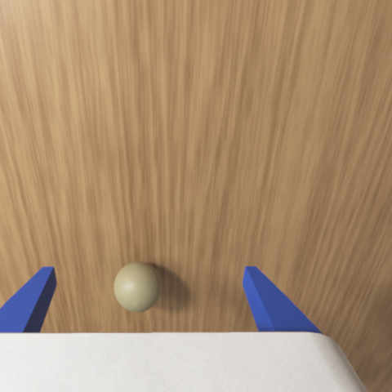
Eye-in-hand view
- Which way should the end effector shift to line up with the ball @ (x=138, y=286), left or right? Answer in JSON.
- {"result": "left"}
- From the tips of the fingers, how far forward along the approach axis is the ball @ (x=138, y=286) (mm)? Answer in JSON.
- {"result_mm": 80}
